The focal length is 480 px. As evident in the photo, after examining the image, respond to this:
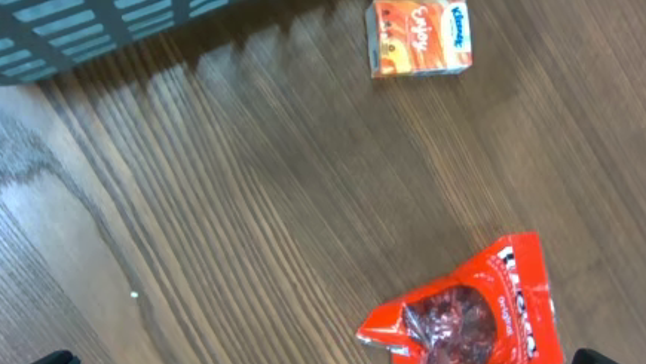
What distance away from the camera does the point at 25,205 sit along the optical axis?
1.044 feet

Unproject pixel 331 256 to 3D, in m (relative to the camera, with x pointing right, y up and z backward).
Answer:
(0.007, -0.056, -0.361)

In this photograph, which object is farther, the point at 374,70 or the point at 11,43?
the point at 374,70

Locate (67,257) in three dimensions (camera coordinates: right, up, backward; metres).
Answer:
(-0.172, -0.051, -0.322)

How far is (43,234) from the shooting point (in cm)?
32.0

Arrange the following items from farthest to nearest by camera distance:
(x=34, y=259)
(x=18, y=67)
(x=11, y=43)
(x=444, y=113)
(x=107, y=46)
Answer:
1. (x=444, y=113)
2. (x=34, y=259)
3. (x=107, y=46)
4. (x=18, y=67)
5. (x=11, y=43)

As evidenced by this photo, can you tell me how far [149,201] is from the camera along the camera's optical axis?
1.098 ft

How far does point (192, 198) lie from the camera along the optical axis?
0.341 meters

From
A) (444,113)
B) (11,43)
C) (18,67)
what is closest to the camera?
(11,43)

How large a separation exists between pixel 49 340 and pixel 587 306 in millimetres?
421

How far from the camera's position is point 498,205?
1.286ft

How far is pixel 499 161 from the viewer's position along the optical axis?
0.394 meters

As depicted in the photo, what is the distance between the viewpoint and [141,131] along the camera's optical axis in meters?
0.335

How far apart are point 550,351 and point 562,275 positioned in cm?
6.7

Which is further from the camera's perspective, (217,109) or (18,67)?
(217,109)

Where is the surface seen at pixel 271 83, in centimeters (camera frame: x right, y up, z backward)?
(-3.8, 7.1, -35.5)

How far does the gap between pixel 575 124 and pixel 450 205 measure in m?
0.135

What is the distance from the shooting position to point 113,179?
0.330 metres

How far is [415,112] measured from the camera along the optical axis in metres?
0.379

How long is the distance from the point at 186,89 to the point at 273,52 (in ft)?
0.225

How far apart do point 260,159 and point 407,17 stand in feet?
0.481

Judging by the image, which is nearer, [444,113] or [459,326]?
[459,326]

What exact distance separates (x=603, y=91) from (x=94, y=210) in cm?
42.0
